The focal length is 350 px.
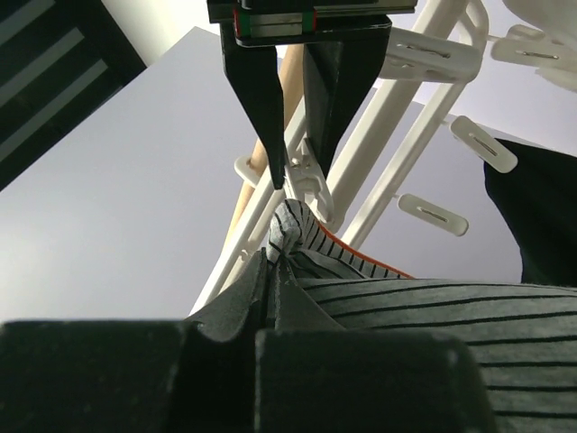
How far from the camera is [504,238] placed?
0.51 m

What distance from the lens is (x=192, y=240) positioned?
0.61 metres

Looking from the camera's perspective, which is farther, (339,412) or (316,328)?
(316,328)

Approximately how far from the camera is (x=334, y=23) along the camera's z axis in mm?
131

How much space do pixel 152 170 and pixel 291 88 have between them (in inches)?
19.00

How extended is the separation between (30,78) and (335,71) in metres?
1.76

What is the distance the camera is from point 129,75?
161.3 cm

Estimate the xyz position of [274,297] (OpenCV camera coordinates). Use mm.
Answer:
(-3, 22, 98)

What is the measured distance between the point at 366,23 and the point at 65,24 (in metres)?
1.69

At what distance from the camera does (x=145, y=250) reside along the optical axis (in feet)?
2.05

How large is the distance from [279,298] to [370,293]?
0.05 metres

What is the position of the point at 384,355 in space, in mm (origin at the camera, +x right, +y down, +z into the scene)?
(9, 12, 32)

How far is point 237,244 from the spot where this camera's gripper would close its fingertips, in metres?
0.08

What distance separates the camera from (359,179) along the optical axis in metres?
0.25

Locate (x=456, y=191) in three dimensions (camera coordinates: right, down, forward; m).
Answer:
(0.269, -0.043, 0.558)

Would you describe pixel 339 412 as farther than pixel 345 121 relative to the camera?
No

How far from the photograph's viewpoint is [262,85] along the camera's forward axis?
0.470ft

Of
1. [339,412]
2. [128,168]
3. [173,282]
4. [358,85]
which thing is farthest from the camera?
[128,168]

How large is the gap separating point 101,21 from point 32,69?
1.115 feet

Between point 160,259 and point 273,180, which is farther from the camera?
point 160,259

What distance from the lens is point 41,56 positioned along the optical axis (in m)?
1.41

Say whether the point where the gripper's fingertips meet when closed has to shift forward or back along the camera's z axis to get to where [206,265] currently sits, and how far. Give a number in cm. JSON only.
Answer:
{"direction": "forward", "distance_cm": 43.6}

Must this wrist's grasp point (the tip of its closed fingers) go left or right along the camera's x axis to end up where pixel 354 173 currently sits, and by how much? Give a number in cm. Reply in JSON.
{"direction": "right", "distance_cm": 5.2}

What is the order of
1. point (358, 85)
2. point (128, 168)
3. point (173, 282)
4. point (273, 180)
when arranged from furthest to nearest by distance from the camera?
1. point (128, 168)
2. point (173, 282)
3. point (273, 180)
4. point (358, 85)

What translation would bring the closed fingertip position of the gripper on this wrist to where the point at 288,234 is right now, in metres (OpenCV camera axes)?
(0.007, -0.011, -0.005)

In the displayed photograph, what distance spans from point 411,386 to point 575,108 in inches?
24.05

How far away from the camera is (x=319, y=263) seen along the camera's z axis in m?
0.16
